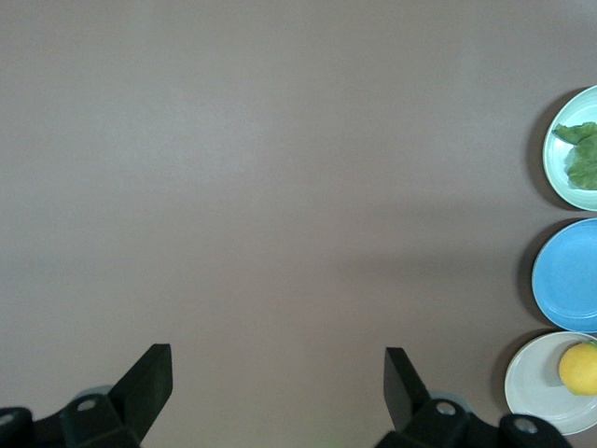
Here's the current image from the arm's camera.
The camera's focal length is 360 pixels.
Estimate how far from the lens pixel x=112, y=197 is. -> 0.613 metres
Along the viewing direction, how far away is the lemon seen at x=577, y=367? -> 0.600 metres
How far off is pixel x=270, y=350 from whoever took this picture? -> 0.651 metres
